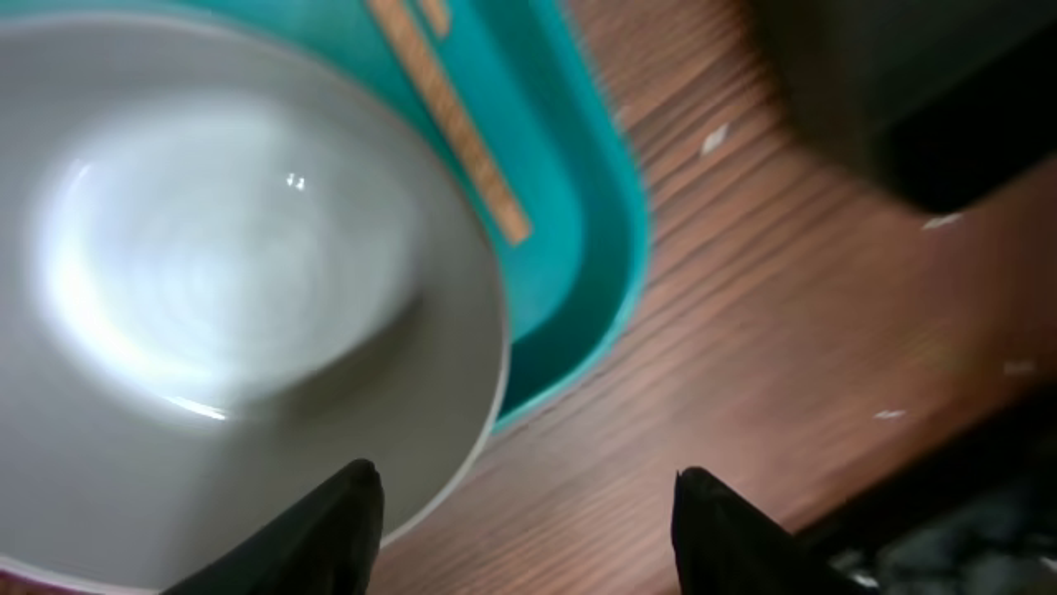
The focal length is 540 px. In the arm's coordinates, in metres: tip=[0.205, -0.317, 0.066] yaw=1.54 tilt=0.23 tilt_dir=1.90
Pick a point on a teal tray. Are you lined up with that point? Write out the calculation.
Teal tray: pixel (573, 270)
Where the gripper would land: (500, 410)
Offset right in the picture ≈ 0.031 m
Offset up in the picture ≈ 0.015 m
Picture right, in the arm's axes = (cos(yaw), sin(yaw)) = (cos(1.54), sin(1.54)) = (0.031, 1.000)
Picture up, in the arm's axes = (-sin(yaw), cos(yaw)) = (-1.000, 0.031)
Move = offset right × picture right + offset up × picture up = 0.031 × (0.031, 1.000) + 0.015 × (-1.000, 0.031) = (-0.014, 0.031) m
New position = tip + move = (0.205, -0.317) + (-0.014, 0.031) = (0.191, -0.286) m
Distance to move = √((-0.014)² + 0.031²) = 0.034 m
Lined up (within 0.02 m)? 0.034 ≥ 0.02, so no
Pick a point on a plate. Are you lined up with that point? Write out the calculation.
Plate: pixel (255, 323)
Where the gripper would land: (500, 410)
Offset right in the picture ≈ -0.060 m
Offset up in the picture ≈ 0.006 m
Picture right, in the arm's axes = (cos(yaw), sin(yaw)) = (cos(1.54), sin(1.54)) = (0.031, 1.000)
Picture up, in the arm's axes = (-sin(yaw), cos(yaw)) = (-1.000, 0.031)
Move = offset right × picture right + offset up × picture up = -0.060 × (0.031, 1.000) + 0.006 × (-1.000, 0.031) = (-0.008, -0.060) m
New position = tip + move = (0.205, -0.317) + (-0.008, -0.060) = (0.197, -0.377) m
Distance to move = √((-0.008)² + (-0.060)²) = 0.061 m
Lined up (within 0.02 m)? 0.061 ≥ 0.02, so no
